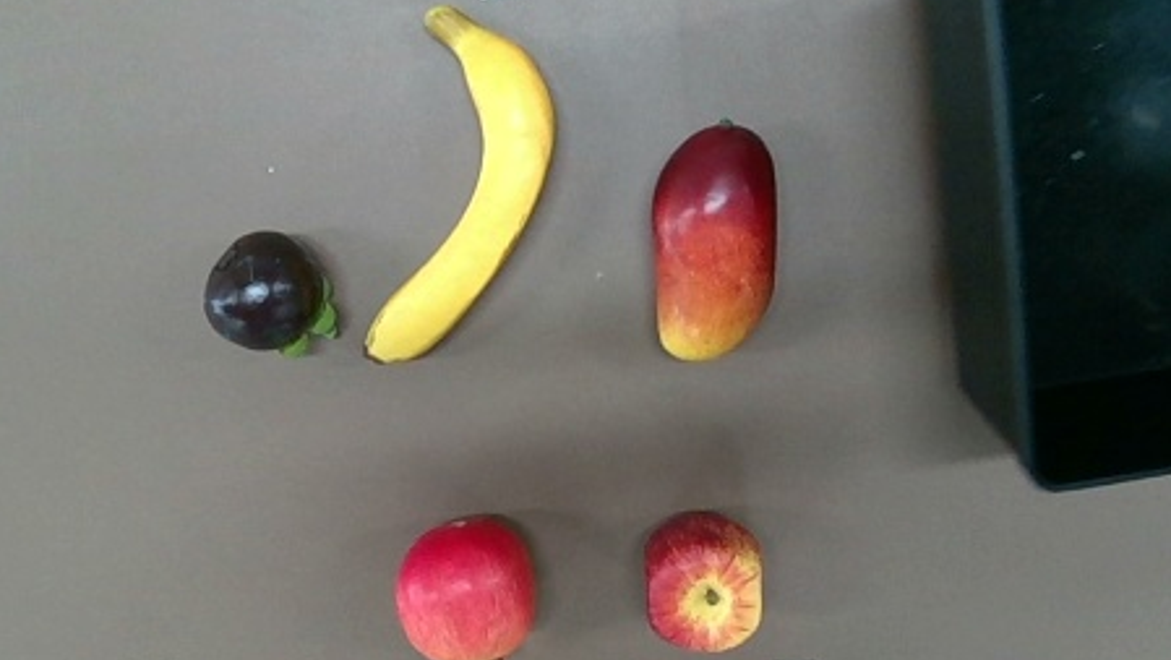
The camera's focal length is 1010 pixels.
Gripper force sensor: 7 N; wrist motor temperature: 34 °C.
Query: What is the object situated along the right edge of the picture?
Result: A black bin or tray
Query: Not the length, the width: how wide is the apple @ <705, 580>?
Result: 6.1 cm
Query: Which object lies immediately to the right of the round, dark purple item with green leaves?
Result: A yellow banana
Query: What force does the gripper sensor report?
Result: The gripper force sensor reports a force of 7 N.
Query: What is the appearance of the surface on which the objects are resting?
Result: The objects are resting on a plain, greyish-brown surface.
